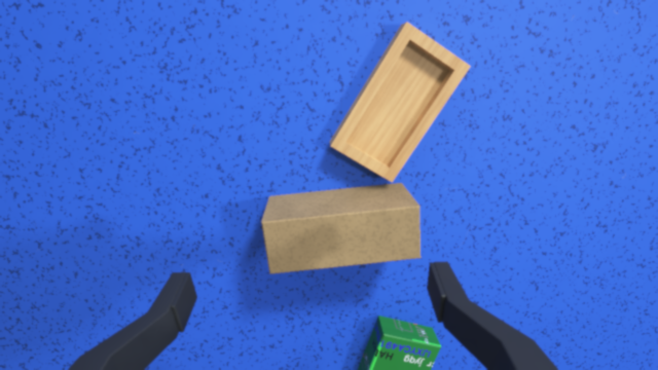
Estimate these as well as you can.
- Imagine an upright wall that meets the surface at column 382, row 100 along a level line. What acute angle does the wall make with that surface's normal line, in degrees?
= 0
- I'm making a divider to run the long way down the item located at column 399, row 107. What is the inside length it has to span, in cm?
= 7
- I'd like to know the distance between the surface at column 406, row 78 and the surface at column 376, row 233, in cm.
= 10
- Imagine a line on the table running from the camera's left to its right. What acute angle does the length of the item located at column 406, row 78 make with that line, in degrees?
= 59
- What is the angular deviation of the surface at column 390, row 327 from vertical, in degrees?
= 0
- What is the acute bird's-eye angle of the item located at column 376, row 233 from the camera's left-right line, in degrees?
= 5
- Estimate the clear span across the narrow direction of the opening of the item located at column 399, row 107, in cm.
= 3
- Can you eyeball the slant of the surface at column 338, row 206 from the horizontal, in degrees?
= 90
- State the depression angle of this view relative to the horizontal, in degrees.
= 72
